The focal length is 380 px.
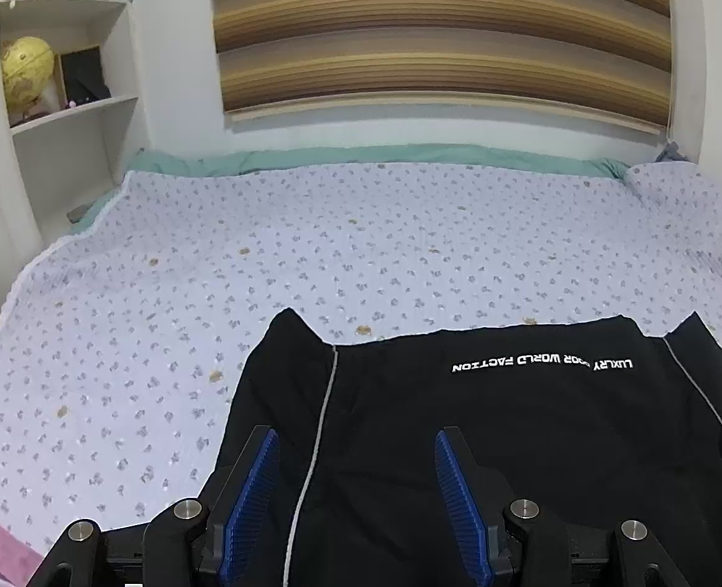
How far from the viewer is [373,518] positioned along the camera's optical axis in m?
0.27

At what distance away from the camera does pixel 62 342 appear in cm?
51.0

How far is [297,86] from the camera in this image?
1.01 m

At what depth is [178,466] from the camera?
13.01 inches

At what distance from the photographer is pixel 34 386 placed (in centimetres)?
42.0

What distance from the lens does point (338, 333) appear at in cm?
50.5

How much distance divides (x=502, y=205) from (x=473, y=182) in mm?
128

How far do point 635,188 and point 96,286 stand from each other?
137.4 cm

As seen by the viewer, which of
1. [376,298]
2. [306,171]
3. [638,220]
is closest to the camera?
[376,298]

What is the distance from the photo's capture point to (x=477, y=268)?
2.092 feet

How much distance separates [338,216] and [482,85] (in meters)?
0.60

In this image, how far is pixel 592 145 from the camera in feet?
3.24

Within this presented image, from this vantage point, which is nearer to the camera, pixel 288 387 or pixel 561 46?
pixel 288 387

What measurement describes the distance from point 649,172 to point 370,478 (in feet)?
3.56

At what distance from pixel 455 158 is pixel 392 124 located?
21.2 centimetres

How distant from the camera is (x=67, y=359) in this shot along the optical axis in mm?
477

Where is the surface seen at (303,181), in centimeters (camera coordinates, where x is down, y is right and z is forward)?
(-29.9, -15.2, 97.9)

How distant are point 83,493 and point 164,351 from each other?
24.0 cm

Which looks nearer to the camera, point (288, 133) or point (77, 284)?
point (77, 284)

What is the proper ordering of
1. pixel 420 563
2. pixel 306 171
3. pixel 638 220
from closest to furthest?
pixel 420 563 < pixel 638 220 < pixel 306 171

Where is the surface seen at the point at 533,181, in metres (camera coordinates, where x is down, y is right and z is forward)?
(-0.309, 0.459, 0.925)

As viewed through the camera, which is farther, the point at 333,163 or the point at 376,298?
the point at 333,163

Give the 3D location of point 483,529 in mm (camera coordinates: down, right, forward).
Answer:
(50, 27, 68)
